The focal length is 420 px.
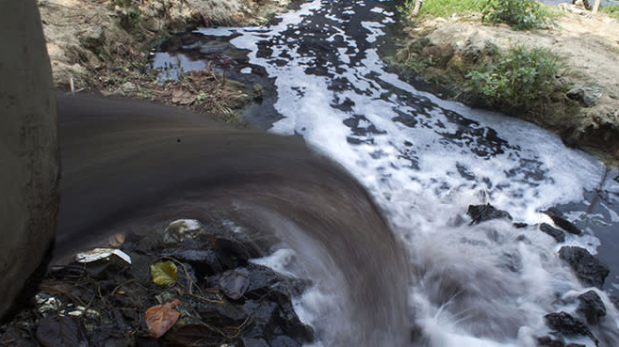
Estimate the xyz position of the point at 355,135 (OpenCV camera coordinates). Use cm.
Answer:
(61, -50, 556)

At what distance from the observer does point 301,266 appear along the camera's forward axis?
3.07 meters

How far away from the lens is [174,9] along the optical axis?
762 cm

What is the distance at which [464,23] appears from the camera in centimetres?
796

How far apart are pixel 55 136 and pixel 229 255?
133 centimetres

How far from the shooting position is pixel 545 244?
3922mm

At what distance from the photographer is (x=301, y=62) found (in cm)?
732

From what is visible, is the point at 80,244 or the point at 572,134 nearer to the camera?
the point at 80,244

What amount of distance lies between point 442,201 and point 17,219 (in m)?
3.85

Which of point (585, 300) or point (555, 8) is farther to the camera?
point (555, 8)

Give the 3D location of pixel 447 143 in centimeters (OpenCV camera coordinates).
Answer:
(182, -40, 552)

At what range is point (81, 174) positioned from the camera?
10.9 ft

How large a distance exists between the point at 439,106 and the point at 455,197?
7.24 feet

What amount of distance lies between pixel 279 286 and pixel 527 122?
4.78 meters

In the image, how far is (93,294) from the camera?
218 centimetres

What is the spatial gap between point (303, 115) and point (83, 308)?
4.20 metres

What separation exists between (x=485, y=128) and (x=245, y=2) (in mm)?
5943

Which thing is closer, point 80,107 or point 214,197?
point 214,197

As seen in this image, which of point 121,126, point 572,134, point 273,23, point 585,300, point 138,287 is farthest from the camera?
point 273,23

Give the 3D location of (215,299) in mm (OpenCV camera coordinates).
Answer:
(-541, 725, 2411)

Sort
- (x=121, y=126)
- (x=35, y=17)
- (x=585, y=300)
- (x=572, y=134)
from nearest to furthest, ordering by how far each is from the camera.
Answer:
(x=35, y=17), (x=585, y=300), (x=121, y=126), (x=572, y=134)

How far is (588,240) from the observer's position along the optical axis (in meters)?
4.09

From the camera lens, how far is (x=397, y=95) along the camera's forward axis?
21.5ft
